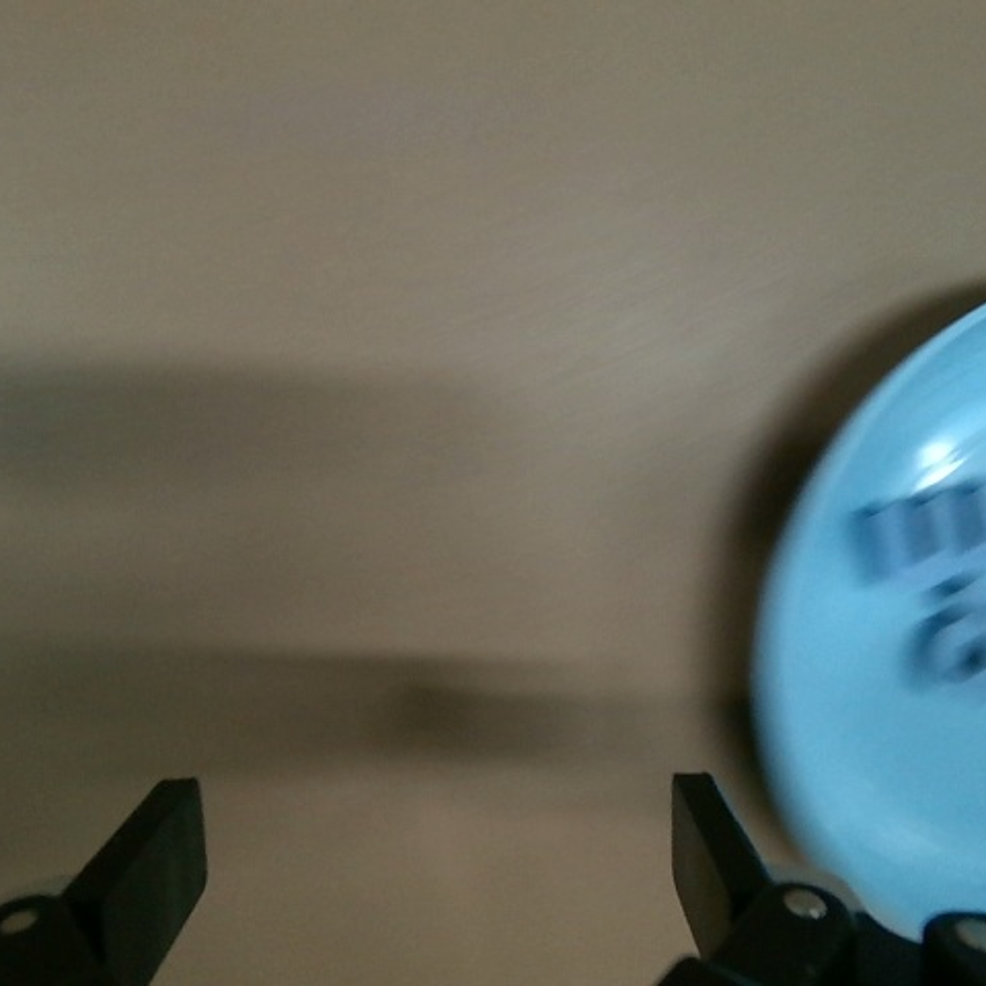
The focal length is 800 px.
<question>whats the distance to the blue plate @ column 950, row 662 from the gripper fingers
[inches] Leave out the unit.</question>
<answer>6.1</answer>
